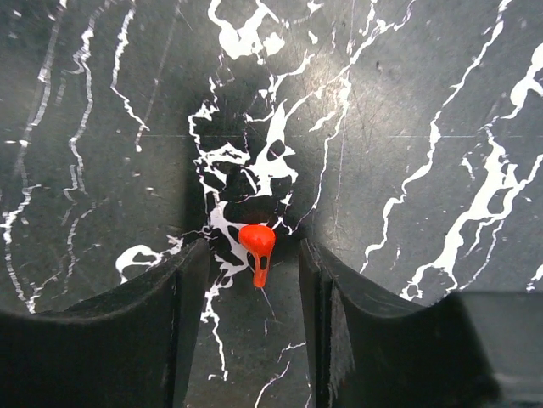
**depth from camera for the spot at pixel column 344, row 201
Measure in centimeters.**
15.2 centimeters.

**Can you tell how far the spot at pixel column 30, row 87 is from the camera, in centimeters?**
13.2 centimeters.

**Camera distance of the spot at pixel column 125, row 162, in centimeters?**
14.3 centimeters.

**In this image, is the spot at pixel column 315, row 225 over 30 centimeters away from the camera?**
No.

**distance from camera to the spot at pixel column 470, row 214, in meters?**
0.156 meters.

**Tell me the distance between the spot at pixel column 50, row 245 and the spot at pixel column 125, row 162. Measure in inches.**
2.2 inches.

